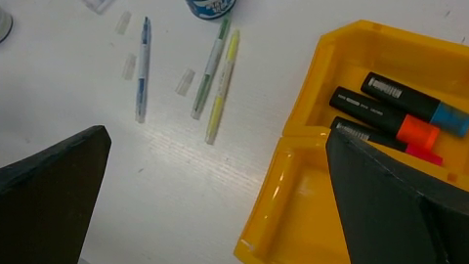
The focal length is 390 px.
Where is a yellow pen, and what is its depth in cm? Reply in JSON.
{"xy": [223, 85], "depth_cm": 44.1}
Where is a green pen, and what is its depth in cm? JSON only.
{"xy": [211, 68], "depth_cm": 45.2}
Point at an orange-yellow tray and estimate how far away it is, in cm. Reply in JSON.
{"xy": [300, 149], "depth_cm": 34.4}
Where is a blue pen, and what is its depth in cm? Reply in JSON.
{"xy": [143, 68], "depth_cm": 47.5}
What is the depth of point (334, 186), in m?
0.14
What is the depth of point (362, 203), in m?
0.11
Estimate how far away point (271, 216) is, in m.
0.34
